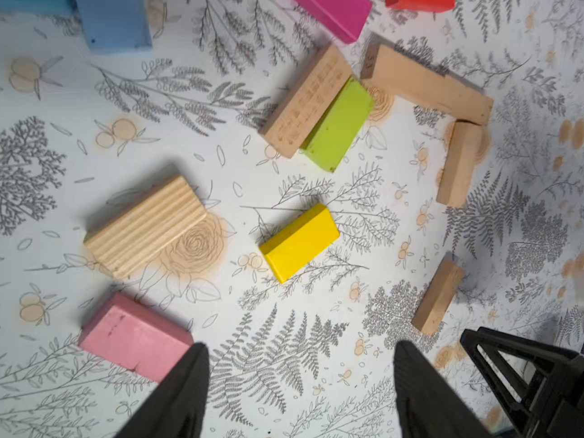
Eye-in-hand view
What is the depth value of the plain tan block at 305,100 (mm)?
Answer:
202
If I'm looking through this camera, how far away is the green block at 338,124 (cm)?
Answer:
21.6
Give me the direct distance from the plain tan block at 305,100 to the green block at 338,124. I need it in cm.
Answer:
3.0
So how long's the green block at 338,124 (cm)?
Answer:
6.3
